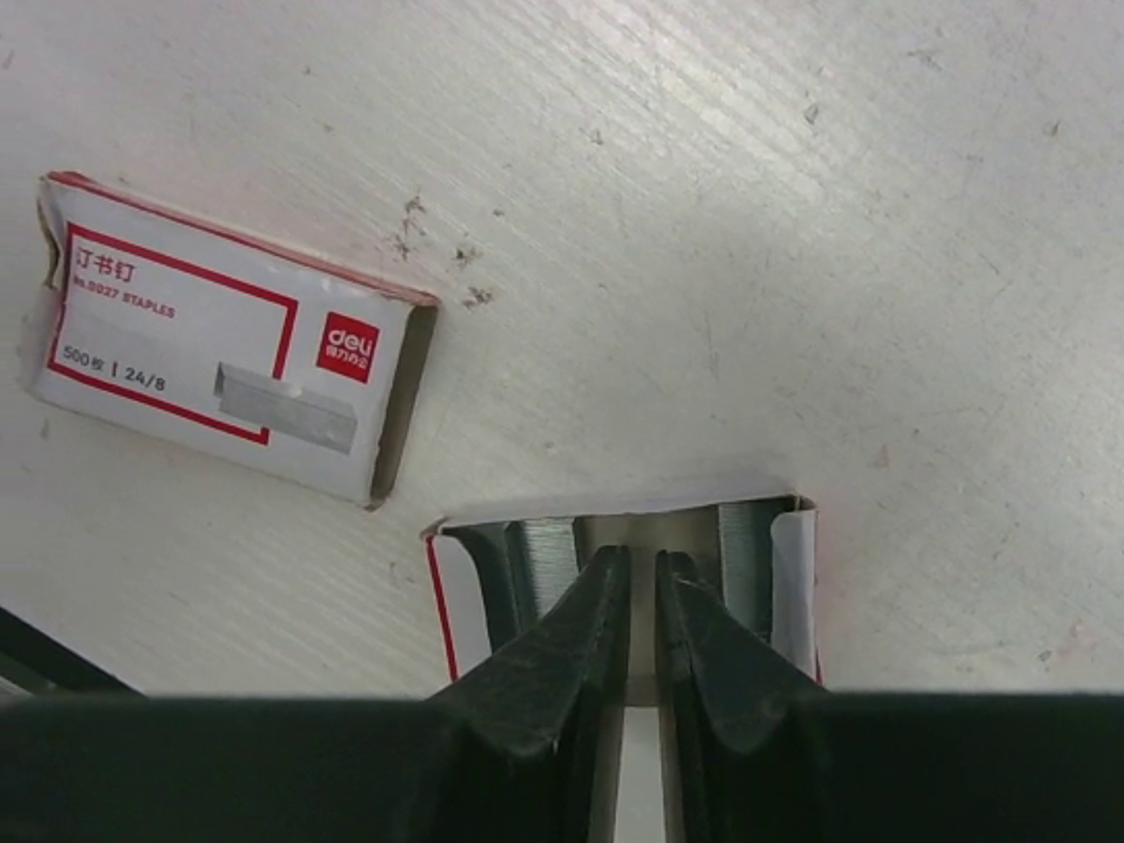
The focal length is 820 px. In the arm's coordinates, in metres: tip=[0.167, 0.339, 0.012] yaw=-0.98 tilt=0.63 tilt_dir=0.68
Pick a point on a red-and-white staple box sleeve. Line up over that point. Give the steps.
Red-and-white staple box sleeve: at (230, 344)
Where the gripper would land: (644, 551)
Error right in the picture ≈ -0.071 m
Error up in the picture ≈ 0.040 m
Picture right, in the arm's axes = (cos(yaw), sin(yaw)) = (cos(-0.98), sin(-0.98)) = (0.557, -0.830)
Picture up, in the arm's axes = (-sin(yaw), cos(yaw)) = (0.830, 0.557)
Move = error right × picture right + error up × picture up = -0.071 × (0.557, -0.830) + 0.040 × (0.830, 0.557) = (-0.006, 0.081) m
New position = tip + move = (0.167, 0.339) + (-0.006, 0.081) = (0.161, 0.420) m
Distance to move = √((-0.006)² + 0.081²) = 0.081 m
Lined up to begin with (within 0.02 m)? 0.081 ≥ 0.02, so no
